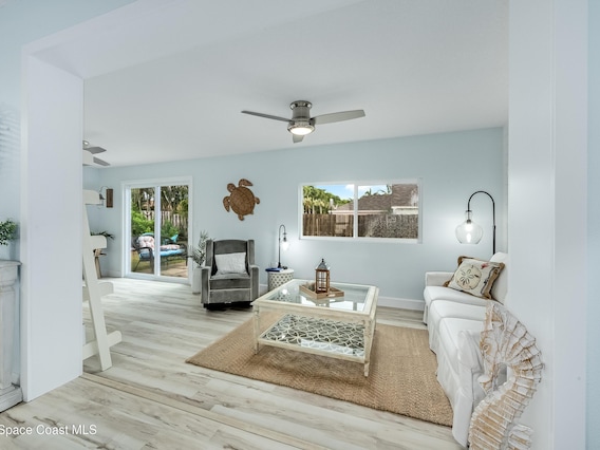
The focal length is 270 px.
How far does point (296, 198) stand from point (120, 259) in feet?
13.9

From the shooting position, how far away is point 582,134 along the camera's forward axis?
2.44 ft

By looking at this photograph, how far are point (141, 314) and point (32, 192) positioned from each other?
2.41 m

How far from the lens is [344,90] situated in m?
2.50

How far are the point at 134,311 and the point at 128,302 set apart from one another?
514mm

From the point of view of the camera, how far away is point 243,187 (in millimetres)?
4831

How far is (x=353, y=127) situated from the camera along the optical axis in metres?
3.47

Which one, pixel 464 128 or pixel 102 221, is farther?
pixel 102 221

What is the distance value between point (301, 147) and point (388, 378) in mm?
3451

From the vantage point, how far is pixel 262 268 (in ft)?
15.6

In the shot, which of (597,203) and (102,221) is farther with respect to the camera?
(102,221)

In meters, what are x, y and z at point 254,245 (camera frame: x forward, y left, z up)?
(4.39, 0.76, -0.34)

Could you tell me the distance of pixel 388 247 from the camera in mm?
3993

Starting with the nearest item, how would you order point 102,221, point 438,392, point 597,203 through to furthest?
point 597,203 → point 438,392 → point 102,221

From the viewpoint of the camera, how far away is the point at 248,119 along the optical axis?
319 centimetres

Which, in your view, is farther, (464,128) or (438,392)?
(464,128)

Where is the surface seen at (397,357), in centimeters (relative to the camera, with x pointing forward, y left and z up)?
(247, -88, -120)

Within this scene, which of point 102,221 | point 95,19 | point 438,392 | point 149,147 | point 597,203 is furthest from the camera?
point 102,221

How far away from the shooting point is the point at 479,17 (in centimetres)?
160

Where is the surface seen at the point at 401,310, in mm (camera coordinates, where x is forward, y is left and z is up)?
(3836, -1434, -1200)

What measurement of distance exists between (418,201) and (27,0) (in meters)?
4.22

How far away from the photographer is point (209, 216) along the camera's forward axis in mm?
5153

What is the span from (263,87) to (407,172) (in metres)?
2.44
